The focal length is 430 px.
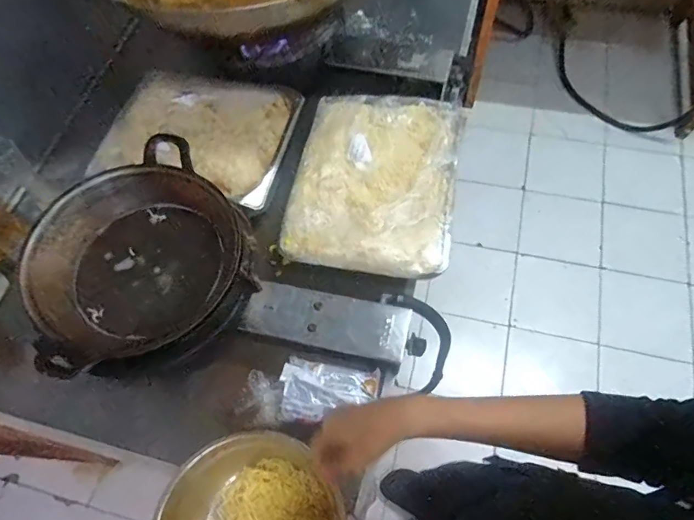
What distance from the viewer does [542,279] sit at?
1691mm

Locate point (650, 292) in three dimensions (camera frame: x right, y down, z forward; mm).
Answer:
(1115, 127, 1584)

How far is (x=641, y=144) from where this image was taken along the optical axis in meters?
1.849

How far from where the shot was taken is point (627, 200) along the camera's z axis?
1.681 metres

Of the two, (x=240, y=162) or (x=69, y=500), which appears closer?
(x=240, y=162)

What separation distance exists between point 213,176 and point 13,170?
364 millimetres

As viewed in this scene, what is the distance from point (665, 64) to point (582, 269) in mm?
1081

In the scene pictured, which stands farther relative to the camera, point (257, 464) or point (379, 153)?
point (379, 153)

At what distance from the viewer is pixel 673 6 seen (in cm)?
182.0

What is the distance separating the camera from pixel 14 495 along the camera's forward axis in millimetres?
1324

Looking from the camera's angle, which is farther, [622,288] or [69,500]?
[622,288]

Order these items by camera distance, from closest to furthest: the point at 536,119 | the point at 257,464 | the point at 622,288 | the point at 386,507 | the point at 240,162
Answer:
1. the point at 257,464
2. the point at 240,162
3. the point at 386,507
4. the point at 622,288
5. the point at 536,119

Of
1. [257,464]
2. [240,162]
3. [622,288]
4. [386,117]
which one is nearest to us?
[257,464]

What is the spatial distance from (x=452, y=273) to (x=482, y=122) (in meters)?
0.717

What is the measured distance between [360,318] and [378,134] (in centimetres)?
36.3

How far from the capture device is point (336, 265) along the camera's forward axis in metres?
0.683

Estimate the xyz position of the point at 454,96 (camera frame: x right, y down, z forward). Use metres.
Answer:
(0.227, -0.339, 0.951)

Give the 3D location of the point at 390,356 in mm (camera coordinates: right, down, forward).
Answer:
(62, 137, 592)

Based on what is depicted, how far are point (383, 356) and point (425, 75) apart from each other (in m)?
0.571

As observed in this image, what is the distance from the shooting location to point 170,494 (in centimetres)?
51.9

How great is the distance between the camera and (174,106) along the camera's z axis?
79.5 cm

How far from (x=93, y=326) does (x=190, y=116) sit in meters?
0.409

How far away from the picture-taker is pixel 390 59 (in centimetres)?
89.3
